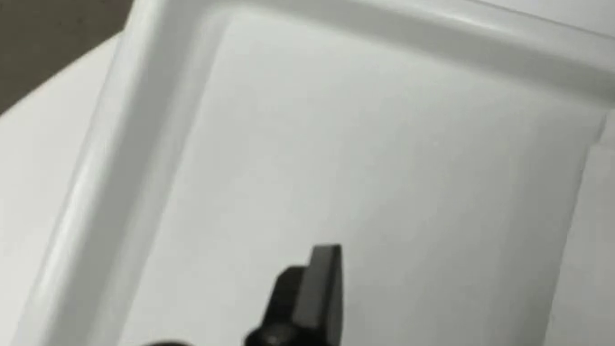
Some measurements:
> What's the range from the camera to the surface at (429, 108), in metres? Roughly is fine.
0.26 m
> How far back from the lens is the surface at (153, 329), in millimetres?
272 mm
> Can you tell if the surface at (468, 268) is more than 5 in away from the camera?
Yep
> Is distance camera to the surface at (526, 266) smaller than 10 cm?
Nope
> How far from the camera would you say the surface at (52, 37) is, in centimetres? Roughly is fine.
124 cm
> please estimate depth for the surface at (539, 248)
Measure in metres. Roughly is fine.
0.25 m
